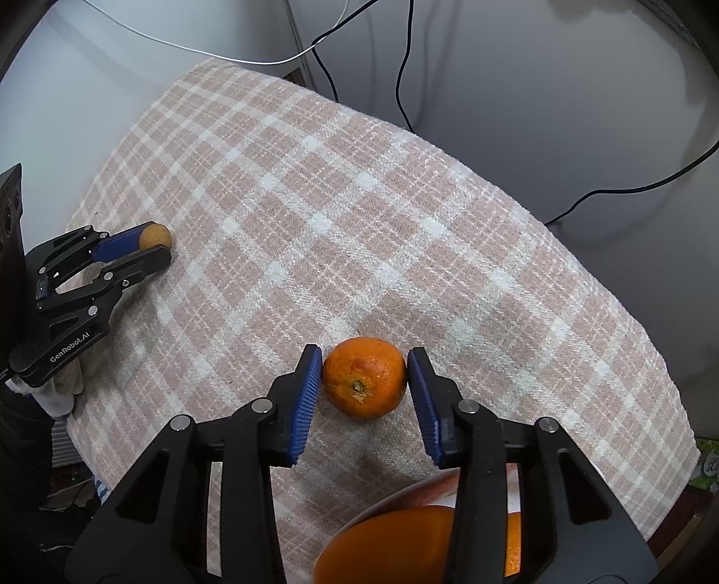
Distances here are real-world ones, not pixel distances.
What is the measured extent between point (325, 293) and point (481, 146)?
292 mm

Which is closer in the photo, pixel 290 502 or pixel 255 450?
pixel 255 450

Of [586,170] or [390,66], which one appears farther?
[390,66]

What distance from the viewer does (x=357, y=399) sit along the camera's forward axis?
0.105 meters

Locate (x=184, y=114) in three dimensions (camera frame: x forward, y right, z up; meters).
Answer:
(0.196, -0.179, 0.170)

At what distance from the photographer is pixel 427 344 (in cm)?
13.7

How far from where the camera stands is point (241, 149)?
0.173 m

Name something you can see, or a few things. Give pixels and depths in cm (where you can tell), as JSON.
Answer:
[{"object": "bowl", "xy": [432, 490], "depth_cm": 9.0}, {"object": "tangerine", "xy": [364, 378], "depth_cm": 10.5}, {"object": "brown fruit", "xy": [155, 237], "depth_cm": 14.8}, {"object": "large orange", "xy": [396, 548]}]

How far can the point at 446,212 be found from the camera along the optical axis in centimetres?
15.0

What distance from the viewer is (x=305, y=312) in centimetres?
14.5

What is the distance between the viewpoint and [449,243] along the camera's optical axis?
14.6 centimetres

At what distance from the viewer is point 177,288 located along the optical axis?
156 mm

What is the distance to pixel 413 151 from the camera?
16.2 centimetres

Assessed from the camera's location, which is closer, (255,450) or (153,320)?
(255,450)

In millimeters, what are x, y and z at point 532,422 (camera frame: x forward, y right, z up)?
(121, 97, -79)

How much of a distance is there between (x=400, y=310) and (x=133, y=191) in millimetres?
257

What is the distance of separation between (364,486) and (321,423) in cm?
4.5

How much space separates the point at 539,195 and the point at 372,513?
36.4 centimetres
